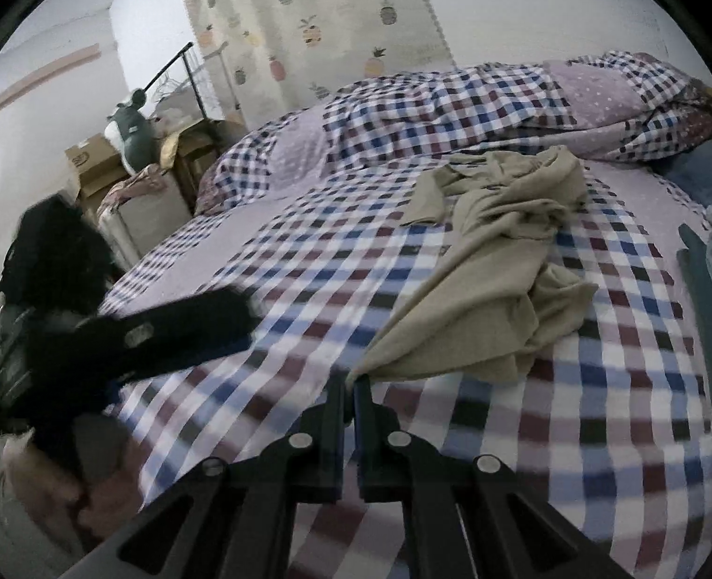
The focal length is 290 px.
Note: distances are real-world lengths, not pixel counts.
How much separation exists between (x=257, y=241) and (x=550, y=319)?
0.505 m

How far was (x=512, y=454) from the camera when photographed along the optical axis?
138mm

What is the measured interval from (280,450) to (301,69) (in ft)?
4.802

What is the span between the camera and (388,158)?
69.6 cm

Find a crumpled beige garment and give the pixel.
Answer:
[498, 274]

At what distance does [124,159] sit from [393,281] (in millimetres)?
1671

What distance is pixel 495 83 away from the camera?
0.514 meters

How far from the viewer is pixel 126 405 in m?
0.239

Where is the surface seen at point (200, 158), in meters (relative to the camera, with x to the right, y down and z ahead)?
(-0.808, -0.704, 1.255)

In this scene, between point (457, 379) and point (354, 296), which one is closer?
point (457, 379)

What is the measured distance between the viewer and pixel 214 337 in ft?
0.255

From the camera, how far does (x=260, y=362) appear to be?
258 millimetres

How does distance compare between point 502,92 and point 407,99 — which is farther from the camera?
point 407,99

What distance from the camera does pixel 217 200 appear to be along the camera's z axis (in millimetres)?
911

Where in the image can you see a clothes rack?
(192,81)

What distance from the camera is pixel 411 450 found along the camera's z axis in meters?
0.073

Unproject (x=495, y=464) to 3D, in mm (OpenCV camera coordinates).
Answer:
(40, 49, 64)

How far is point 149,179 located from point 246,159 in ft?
2.150

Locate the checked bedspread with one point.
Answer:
[587,415]

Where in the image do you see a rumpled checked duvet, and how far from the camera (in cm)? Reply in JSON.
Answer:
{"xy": [470, 110], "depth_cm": 55.3}

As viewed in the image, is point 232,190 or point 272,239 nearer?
point 272,239
